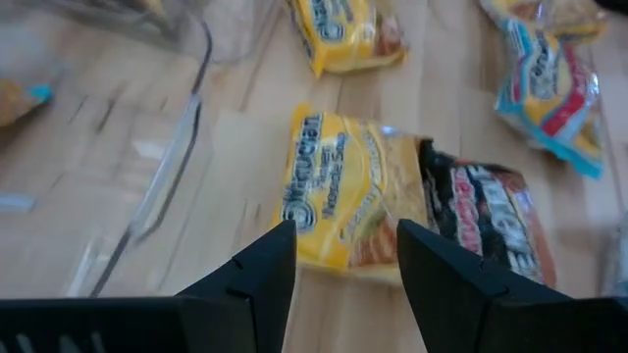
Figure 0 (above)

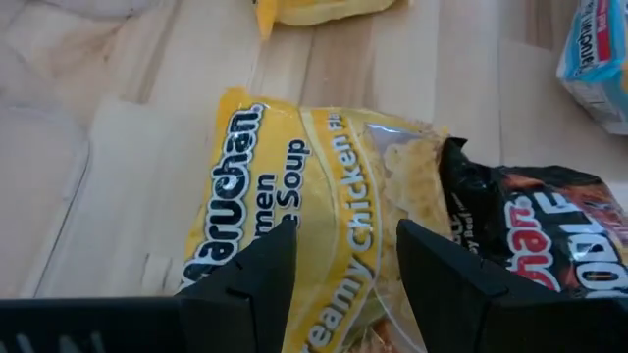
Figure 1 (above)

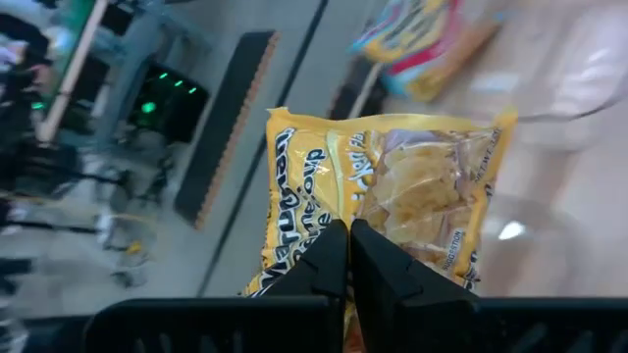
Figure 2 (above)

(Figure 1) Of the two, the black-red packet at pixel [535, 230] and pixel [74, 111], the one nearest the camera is the black-red packet at pixel [535, 230].
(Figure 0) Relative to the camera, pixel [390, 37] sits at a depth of 0.301 m.
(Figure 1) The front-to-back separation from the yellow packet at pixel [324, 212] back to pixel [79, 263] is 0.026 m.
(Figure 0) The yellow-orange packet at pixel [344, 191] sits 0.213 m from the camera.
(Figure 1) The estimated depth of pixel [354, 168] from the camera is 0.115 m.
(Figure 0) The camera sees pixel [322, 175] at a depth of 0.217 m.
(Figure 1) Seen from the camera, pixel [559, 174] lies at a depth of 0.138 m.
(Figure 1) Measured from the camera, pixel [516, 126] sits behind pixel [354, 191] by 0.079 m.
